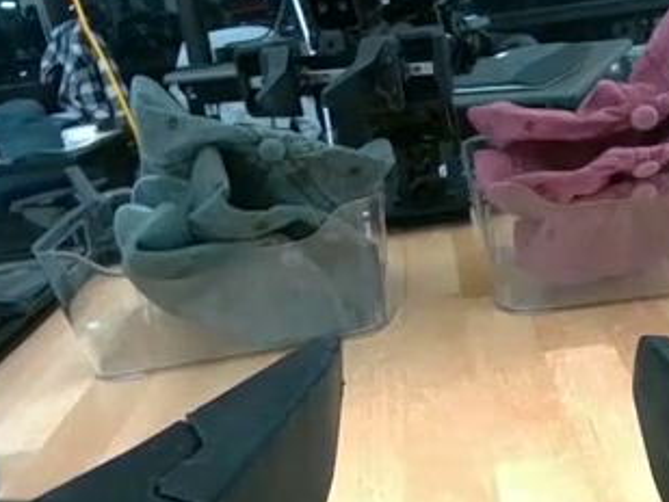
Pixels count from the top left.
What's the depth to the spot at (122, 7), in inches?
It's about 107.4 inches away.
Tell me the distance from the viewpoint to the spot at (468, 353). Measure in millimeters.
I'd say 478 millimeters.
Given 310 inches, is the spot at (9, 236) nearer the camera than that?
yes
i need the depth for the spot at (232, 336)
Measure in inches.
21.0 inches or so.
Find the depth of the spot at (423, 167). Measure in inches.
The depth is 28.8 inches.
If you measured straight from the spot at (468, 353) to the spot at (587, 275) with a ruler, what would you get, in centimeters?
Just about 10.8 centimeters.
